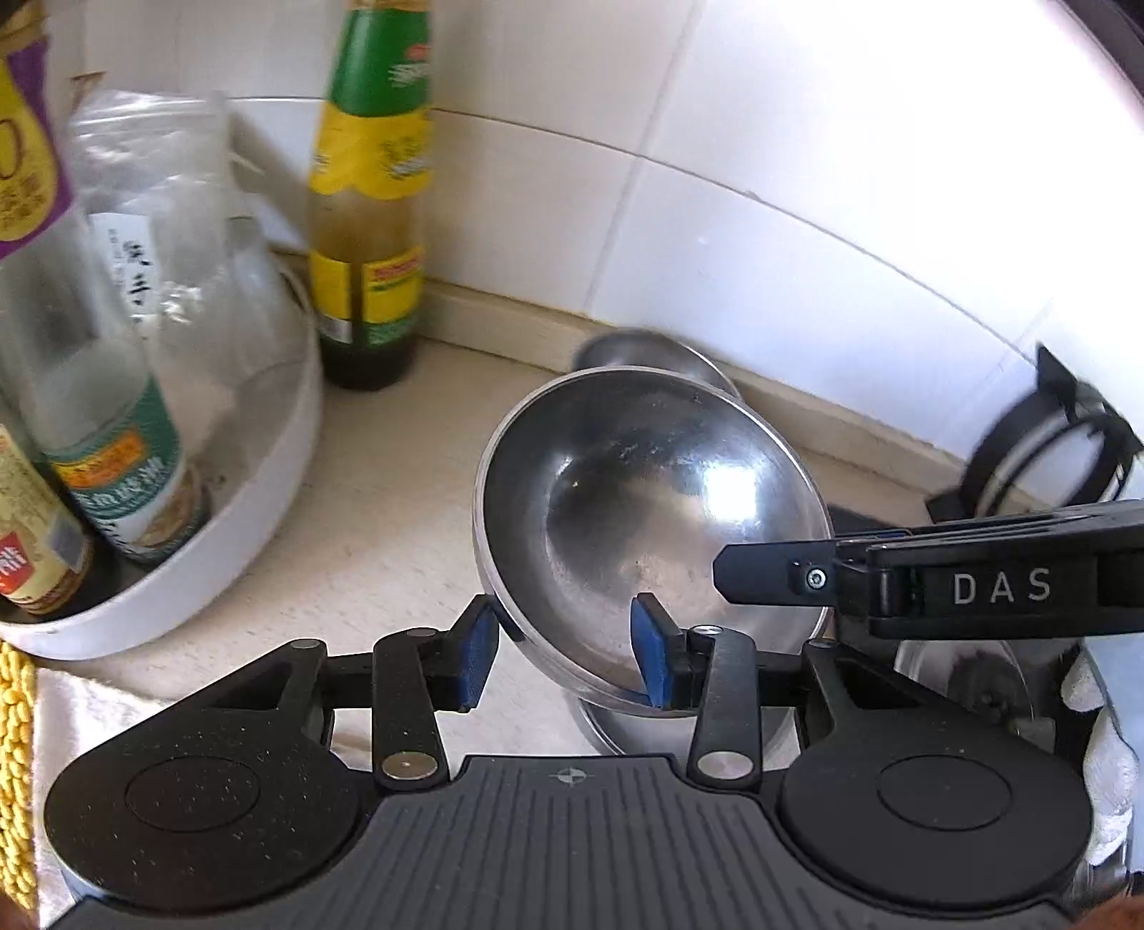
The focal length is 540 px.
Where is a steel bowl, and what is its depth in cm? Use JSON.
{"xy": [621, 347], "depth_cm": 33.8}
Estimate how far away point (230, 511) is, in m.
0.205
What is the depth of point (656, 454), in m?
0.189
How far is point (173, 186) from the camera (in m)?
0.160
